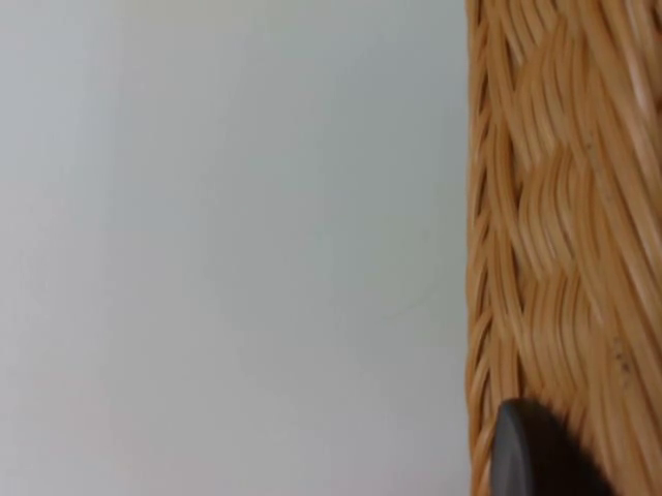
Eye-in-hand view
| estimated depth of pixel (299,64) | 24.1 cm |
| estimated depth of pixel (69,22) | 21.7 cm |
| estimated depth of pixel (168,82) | 22.4 cm |
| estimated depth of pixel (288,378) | 21.9 cm |
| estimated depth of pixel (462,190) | 25.3 cm |
